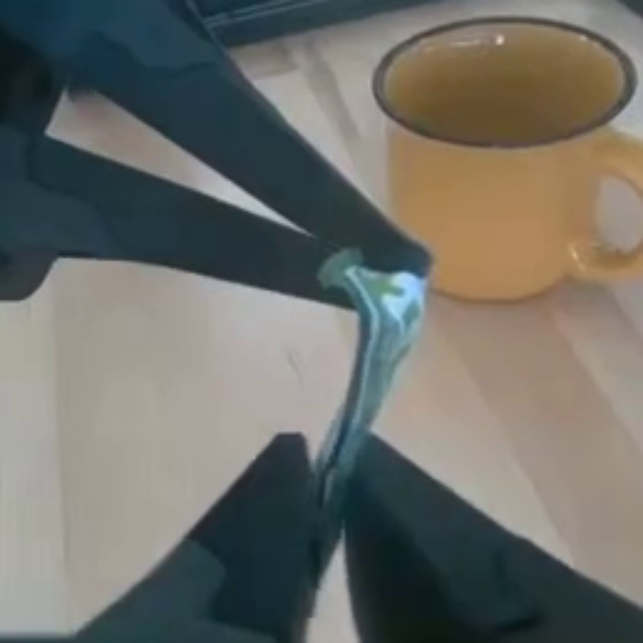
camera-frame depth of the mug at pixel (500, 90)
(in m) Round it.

Somewhere near 0.39 m.

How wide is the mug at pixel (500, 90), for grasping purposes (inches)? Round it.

Just about 4 in.

